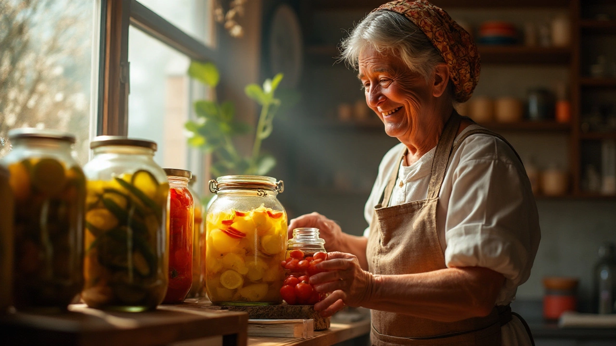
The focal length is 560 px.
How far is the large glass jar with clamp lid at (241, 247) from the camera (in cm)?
118.0
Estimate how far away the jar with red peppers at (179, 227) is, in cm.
118.4
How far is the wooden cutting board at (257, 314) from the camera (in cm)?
118.1
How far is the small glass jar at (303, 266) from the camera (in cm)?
119.0
